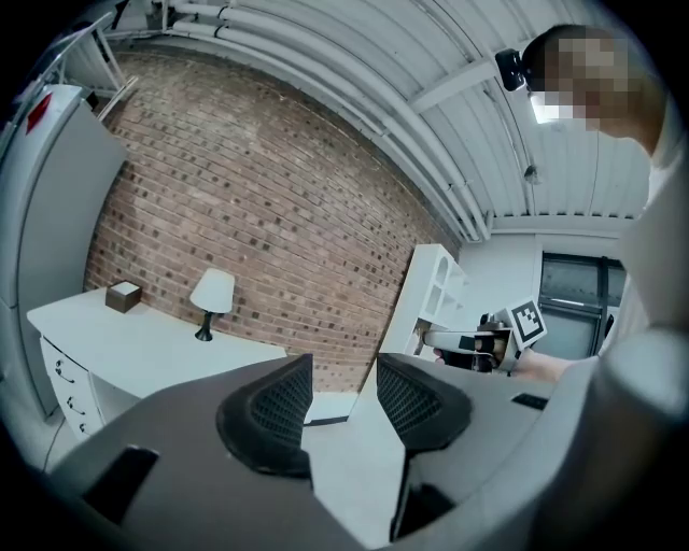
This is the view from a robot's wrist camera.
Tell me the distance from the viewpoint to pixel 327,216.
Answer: 42.7 in
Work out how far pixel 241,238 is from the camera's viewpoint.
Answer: 32.6 in
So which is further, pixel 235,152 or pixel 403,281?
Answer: pixel 403,281
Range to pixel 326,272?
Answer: 44.2 in
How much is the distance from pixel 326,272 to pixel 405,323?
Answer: 30.3 in
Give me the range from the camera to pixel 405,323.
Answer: 50.2 in
